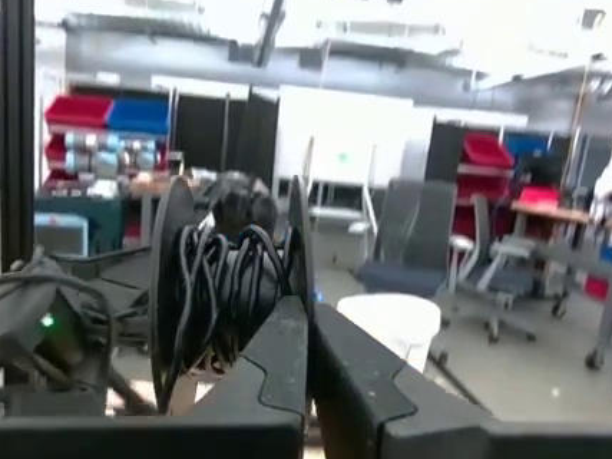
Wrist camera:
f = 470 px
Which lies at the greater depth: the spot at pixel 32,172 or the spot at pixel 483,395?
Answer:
the spot at pixel 483,395
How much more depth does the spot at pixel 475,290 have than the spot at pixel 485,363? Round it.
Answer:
Looks like 49 centimetres.
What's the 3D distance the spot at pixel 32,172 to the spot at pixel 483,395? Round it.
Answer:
It's about 261 centimetres.
